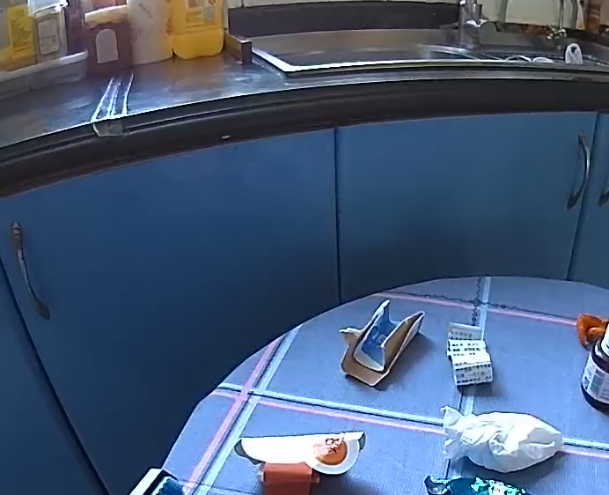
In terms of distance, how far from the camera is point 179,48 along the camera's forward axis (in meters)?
0.82

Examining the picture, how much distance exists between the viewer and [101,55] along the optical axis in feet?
2.60

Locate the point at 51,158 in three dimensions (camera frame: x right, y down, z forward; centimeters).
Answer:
(-25.0, -9.2, 48.9)

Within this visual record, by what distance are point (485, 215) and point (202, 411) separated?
0.44 meters

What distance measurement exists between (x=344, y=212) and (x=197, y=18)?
0.43m

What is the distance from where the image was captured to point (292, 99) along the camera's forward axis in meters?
0.54

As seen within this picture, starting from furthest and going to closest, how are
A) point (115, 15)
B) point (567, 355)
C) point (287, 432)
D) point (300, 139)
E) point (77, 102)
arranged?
point (115, 15)
point (77, 102)
point (300, 139)
point (567, 355)
point (287, 432)

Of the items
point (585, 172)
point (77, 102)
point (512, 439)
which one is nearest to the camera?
point (512, 439)

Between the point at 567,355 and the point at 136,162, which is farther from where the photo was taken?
the point at 136,162

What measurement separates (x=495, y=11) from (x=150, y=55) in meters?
0.68

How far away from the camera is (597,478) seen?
311 mm

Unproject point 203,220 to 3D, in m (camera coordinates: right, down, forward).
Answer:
(-0.106, -0.030, 0.565)

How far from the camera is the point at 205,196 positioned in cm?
55.5

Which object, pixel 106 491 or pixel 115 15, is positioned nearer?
pixel 106 491

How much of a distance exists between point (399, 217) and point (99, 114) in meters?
0.36

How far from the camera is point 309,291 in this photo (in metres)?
0.65

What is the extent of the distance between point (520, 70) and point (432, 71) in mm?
133

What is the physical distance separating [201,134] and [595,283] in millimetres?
657

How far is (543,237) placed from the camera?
71.6 cm

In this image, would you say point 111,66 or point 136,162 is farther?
point 111,66

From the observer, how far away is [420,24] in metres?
1.07

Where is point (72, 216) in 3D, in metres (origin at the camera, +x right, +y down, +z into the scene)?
(-0.237, -0.038, 0.519)

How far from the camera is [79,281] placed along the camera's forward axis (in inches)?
21.60
